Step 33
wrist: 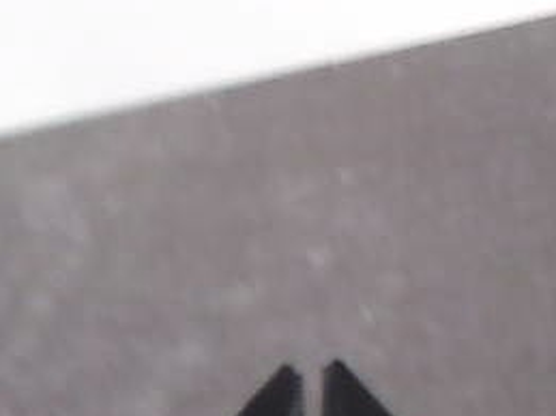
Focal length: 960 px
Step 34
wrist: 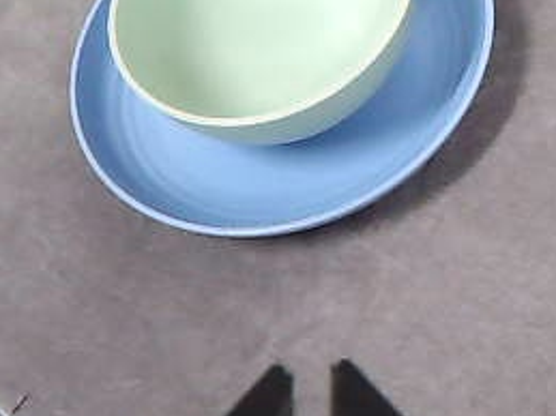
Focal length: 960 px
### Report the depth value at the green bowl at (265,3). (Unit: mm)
458 mm

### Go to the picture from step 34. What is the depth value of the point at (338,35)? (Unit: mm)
440 mm

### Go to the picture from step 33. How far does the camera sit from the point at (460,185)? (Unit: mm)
538 mm

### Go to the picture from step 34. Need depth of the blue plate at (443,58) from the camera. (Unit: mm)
423 mm

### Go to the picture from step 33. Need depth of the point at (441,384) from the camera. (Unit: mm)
401 mm

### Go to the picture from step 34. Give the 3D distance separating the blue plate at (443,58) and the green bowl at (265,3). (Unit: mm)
92 mm

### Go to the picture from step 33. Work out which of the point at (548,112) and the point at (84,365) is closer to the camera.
the point at (84,365)

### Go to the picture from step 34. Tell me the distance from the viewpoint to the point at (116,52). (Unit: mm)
413 mm

